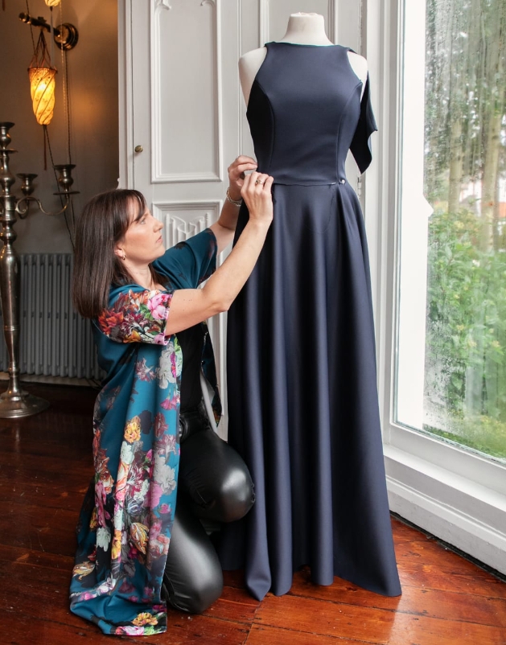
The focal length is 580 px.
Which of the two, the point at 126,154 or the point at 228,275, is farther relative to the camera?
the point at 126,154

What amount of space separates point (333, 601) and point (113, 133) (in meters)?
3.11

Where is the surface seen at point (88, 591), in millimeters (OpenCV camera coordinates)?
(-422, 692, 1504)

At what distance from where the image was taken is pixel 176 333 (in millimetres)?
1557

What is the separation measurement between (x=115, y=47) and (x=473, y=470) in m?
3.20

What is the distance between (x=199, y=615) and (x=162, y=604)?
3.9 inches

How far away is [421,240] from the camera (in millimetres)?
2080

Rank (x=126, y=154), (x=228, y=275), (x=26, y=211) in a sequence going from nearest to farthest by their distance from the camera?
1. (x=228, y=275)
2. (x=126, y=154)
3. (x=26, y=211)

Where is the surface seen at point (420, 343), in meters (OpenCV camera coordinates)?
(0.61, 0.07, 2.11)

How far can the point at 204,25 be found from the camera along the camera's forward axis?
2.46 metres

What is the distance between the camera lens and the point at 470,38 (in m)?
1.83

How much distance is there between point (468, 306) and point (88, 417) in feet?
7.50

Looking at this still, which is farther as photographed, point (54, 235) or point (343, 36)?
point (54, 235)

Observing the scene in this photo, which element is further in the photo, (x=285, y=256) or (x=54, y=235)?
(x=54, y=235)

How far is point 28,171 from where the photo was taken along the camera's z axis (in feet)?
13.1

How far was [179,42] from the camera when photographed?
2.51 meters

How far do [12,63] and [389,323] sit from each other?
3310 millimetres

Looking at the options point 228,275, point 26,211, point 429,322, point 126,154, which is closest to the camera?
point 228,275

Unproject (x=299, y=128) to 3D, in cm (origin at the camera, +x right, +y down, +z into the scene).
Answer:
(12, -49, 149)

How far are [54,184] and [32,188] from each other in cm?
14

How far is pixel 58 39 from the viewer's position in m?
3.75

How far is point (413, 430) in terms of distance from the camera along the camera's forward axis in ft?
6.95

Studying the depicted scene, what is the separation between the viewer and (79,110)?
12.4ft
